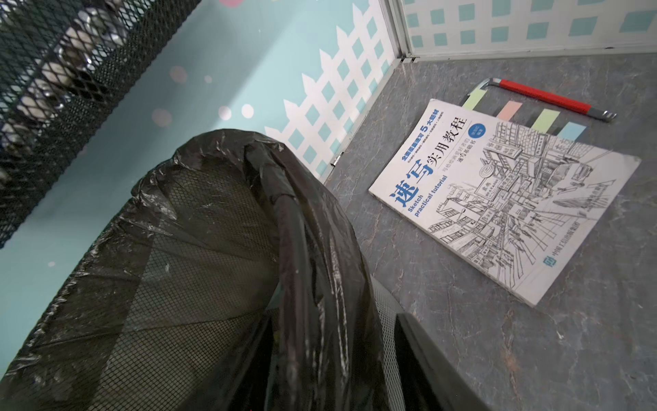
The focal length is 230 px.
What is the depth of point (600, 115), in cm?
29.8
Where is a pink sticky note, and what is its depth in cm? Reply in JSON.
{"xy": [512, 106], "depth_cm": 36.1}
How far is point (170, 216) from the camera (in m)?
0.20
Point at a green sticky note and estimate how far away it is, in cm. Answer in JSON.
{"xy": [546, 119], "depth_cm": 32.9}
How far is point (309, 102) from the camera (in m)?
0.46
